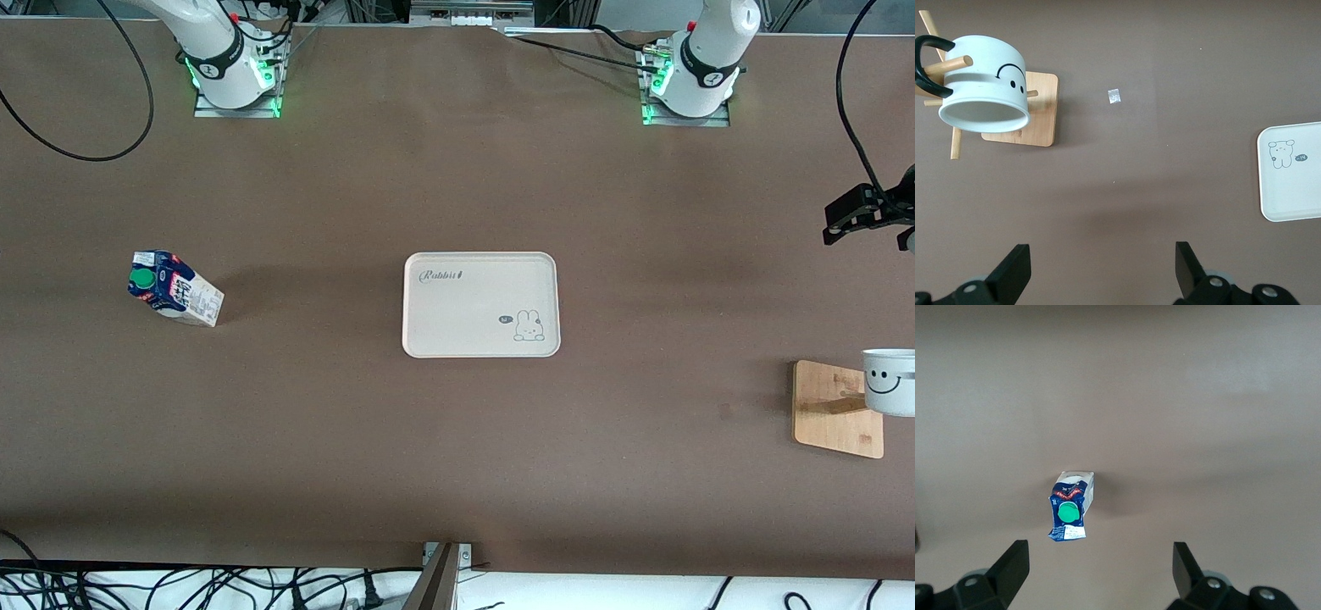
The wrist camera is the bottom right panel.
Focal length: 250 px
Measured sideways from the fingers, the position of the milk located at x=1070, y=506 is 0.068 m to the left.
The milk located at x=1070, y=506 is at a depth of 0.401 m.
